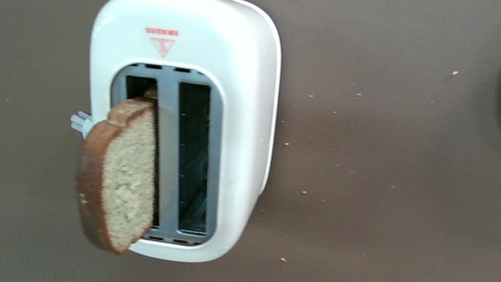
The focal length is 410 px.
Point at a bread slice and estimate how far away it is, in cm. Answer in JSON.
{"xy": [118, 164], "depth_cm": 27.9}
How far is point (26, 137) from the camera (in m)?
0.503
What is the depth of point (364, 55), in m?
0.433
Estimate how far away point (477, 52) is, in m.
0.421
